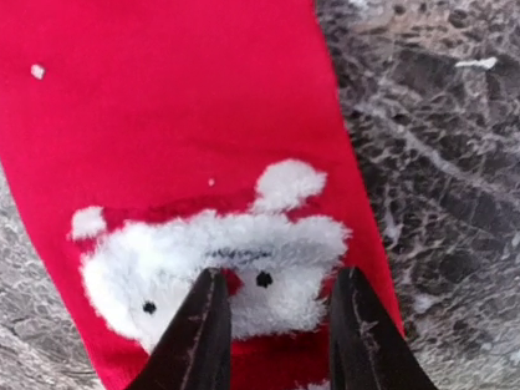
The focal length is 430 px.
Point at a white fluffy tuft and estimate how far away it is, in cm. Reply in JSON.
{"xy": [287, 183], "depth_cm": 8.1}
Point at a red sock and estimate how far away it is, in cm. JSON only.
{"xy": [158, 87], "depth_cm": 8.0}
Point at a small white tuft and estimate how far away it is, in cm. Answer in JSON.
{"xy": [88, 224], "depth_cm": 8.8}
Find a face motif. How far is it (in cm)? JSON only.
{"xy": [142, 271], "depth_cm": 8.8}
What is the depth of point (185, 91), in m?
0.079
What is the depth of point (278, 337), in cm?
8.7
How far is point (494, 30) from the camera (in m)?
0.075
